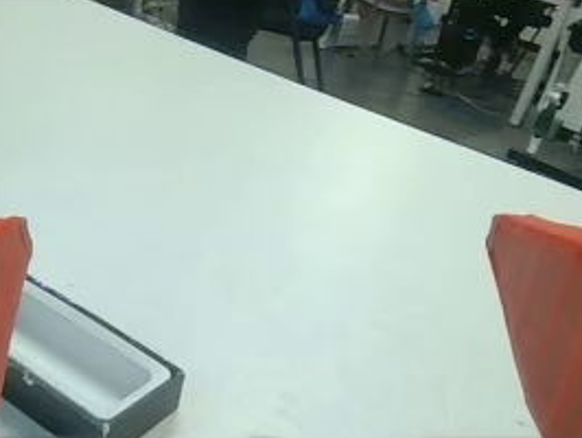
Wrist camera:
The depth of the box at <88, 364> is 27.1 cm.
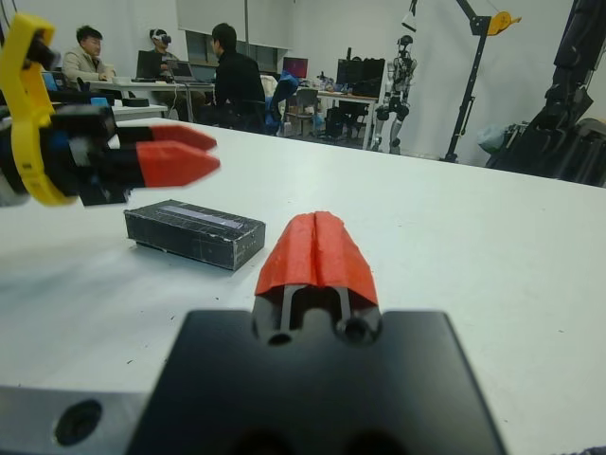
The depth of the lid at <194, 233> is 23.2 cm.
